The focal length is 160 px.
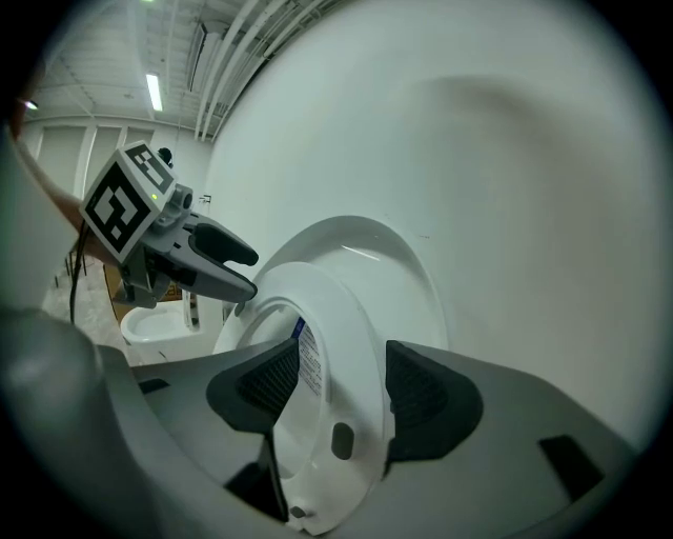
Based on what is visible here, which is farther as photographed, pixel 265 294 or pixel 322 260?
pixel 322 260

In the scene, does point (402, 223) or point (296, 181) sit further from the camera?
point (296, 181)

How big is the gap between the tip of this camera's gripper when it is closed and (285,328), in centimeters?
22.4

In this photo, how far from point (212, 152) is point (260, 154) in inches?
133.53

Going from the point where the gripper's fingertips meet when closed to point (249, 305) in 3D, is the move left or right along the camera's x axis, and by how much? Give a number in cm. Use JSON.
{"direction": "left", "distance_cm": 12.8}

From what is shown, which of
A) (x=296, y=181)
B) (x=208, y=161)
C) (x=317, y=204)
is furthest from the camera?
(x=208, y=161)

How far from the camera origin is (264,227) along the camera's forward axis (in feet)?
1.66

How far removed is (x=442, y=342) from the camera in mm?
142

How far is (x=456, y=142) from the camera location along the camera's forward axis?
16.1 centimetres

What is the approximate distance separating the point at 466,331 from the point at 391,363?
14.3cm

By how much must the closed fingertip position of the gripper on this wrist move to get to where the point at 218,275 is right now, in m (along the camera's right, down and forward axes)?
(-0.104, -0.045, 0.021)

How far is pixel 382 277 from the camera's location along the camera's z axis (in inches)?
8.16

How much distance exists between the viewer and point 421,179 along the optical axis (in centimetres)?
19.9

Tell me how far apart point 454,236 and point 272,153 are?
25.55 inches

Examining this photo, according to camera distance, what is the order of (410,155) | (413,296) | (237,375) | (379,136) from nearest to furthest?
(237,375)
(413,296)
(410,155)
(379,136)

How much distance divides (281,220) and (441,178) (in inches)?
15.61

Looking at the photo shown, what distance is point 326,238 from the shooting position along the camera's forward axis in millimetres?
262

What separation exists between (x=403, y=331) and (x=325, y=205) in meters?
0.27

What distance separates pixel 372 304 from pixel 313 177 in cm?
31.6

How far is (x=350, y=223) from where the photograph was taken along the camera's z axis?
0.742ft

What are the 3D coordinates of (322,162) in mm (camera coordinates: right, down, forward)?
(-37, -241, 330)

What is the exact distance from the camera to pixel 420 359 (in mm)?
61

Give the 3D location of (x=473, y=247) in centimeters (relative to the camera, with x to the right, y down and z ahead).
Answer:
(16.3, -2.3, 15.7)

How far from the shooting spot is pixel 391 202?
229 mm

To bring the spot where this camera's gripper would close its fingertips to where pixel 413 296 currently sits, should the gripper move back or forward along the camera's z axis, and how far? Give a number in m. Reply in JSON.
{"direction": "forward", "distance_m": 0.070}

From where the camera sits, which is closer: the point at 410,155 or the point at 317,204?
the point at 410,155

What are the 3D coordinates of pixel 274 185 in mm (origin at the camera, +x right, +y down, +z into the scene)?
(-209, -268, 475)
